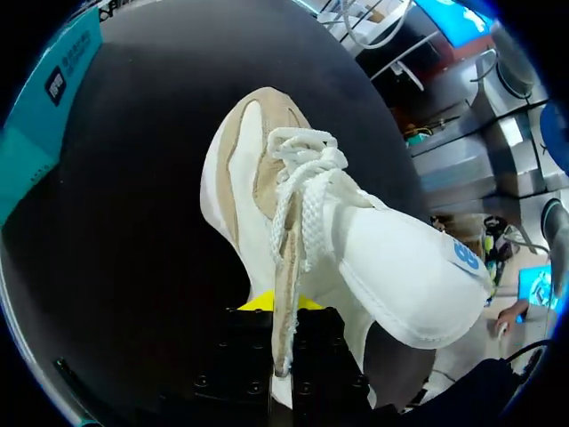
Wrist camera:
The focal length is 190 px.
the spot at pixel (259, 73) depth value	0.230 m.
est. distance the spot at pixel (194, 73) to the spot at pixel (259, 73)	0.101 m.
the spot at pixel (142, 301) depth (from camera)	0.141 m.
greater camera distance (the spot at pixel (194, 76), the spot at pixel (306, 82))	The spot at pixel (306, 82).
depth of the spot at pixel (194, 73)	0.191 m.
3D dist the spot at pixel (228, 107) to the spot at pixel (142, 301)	0.249 m.
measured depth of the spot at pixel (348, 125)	0.278 m.
